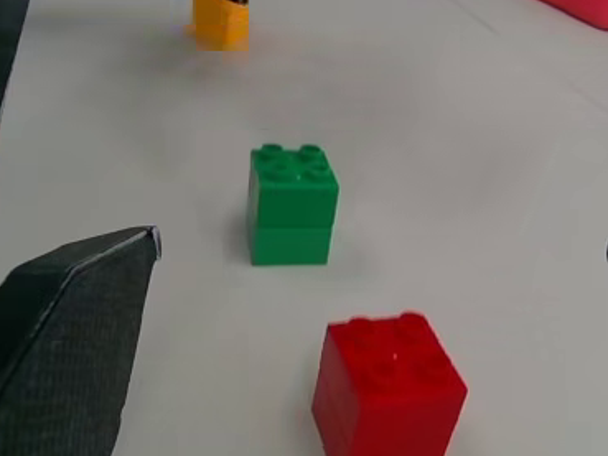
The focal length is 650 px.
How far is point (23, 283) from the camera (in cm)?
7.2
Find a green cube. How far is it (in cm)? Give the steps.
Position in the image: (294, 191)
Edges: (251, 186), (338, 186)
Size in pixels = 338 − 251 = 87 px
Physical size ≈ 3.1 cm
Depth = focal length × physical size / size in pixels = 650 × 3.1 / 87 = 23.2 cm
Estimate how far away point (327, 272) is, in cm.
25.6
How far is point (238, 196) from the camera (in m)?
0.288
